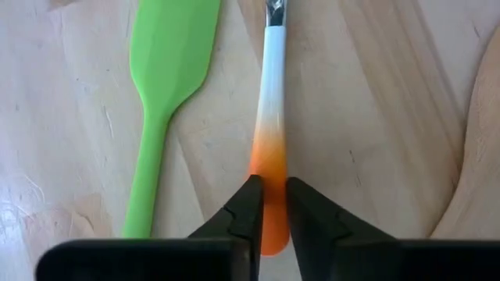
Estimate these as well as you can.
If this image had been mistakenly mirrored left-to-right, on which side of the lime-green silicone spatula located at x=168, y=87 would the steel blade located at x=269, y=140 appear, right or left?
Left.
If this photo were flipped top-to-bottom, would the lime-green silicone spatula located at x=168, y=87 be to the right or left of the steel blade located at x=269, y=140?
Left.
